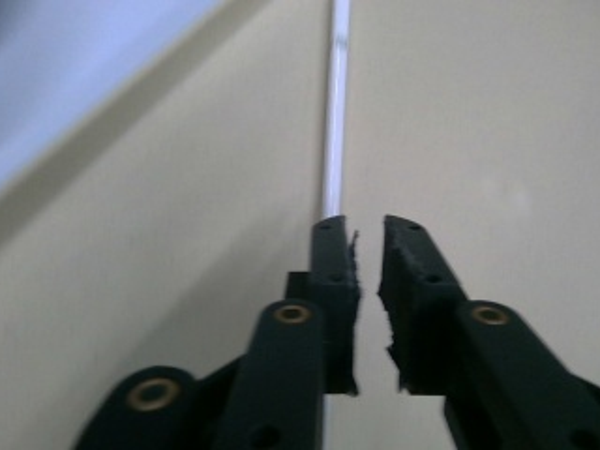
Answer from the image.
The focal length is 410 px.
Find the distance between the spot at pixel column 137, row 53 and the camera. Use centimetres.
Roughly 16 centimetres.
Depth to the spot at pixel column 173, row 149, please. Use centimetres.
Roughly 15 centimetres.
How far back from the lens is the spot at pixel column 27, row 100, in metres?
Roughly 0.15 metres.
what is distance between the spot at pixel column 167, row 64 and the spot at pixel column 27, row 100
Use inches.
Roughly 2 inches.
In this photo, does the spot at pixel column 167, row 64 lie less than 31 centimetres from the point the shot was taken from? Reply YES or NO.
YES.
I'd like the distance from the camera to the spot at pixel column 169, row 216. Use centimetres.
Roughly 14 centimetres.
